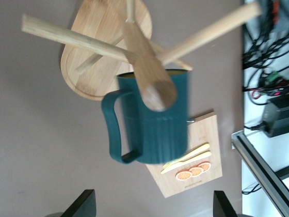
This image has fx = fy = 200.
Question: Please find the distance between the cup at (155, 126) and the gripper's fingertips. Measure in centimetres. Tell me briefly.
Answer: The gap from the gripper tips to the cup at (155, 126) is around 6 centimetres.

